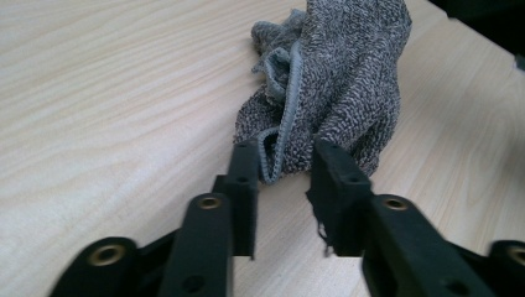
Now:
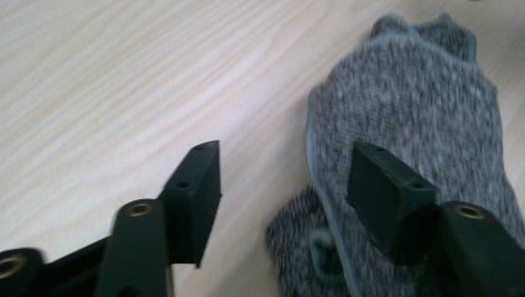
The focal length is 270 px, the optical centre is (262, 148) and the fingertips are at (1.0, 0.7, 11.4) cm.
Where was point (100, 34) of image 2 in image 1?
[100, 27]
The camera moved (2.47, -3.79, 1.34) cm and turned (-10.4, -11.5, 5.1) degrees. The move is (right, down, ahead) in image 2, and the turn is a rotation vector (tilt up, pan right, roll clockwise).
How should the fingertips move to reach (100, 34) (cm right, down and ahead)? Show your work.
Match in image 1: (100, 27)
Lens distortion: small
With the camera's turn undone = (100, 27) rotated by (10.4, 11.5, -5.1) degrees = (144, -8)
Disparity in x = 144 - 100 = 44 px
Pixels from centre = 144 - 262 = -118 px
Depth = (focal length × move right - pixels from centre × move ahead) / disparity = (270 × 2.47 - (-118) × 1.34) / 44 = (666.9 - (-158.12)) / 44 = 825.02 / 44 = 18.8 cm
Right of the camera ≈ -11.4 cm
Down from the camera ≈ -8.1 cm
From the fingertips = (right, down, depth) - fingertips = (-11.4, -8.1, 18.8) - (1.0, 0.7, 11.4) = (-12.4, -8.8, 7.4) cm
Is that point where the fingertips would close? no
